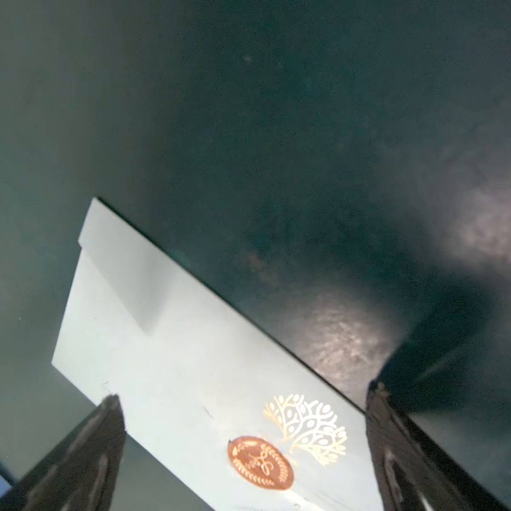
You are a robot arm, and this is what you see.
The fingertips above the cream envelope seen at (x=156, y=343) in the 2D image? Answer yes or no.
no
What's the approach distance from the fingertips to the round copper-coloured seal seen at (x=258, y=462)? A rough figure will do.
1 cm
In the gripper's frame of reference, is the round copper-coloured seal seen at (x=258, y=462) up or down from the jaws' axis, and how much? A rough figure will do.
down 4 cm
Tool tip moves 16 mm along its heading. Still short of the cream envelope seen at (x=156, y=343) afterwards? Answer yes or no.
yes
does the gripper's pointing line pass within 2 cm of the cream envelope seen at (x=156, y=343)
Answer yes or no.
no
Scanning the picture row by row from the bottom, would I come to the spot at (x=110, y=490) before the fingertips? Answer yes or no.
yes
